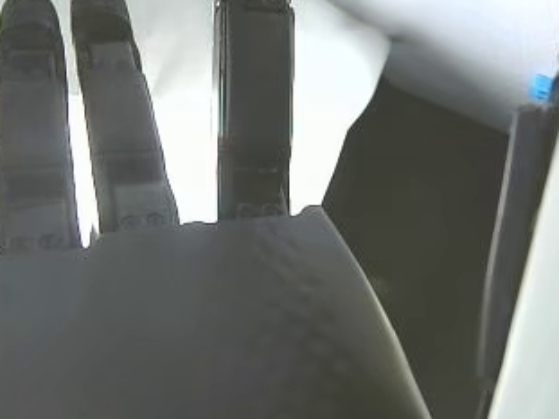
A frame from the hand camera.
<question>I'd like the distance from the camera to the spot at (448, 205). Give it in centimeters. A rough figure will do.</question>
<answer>77 cm</answer>
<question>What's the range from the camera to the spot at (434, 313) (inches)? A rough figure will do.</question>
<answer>31 in</answer>
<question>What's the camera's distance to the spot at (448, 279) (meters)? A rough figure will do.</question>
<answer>0.78 m</answer>
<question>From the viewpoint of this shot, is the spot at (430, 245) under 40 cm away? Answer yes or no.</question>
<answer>no</answer>
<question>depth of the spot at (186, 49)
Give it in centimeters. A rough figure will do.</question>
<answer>33 cm</answer>
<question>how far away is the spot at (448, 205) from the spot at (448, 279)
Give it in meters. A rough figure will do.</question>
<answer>0.10 m</answer>
